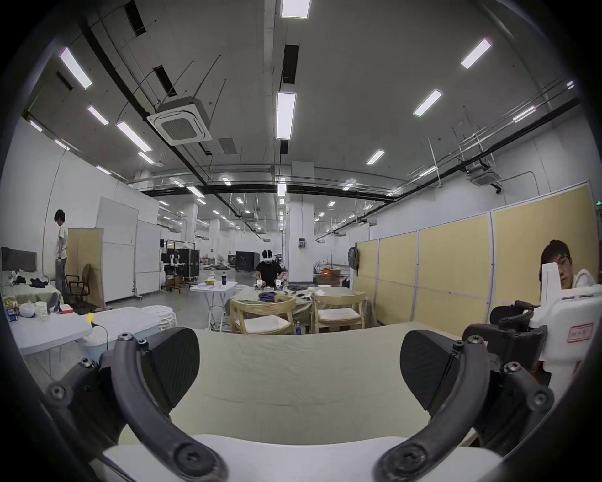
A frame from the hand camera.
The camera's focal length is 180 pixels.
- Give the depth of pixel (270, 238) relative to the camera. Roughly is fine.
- About 878 centimetres
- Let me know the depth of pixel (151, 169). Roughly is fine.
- About 602 centimetres
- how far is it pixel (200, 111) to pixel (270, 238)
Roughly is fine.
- About 689 centimetres
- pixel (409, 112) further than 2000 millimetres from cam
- Yes
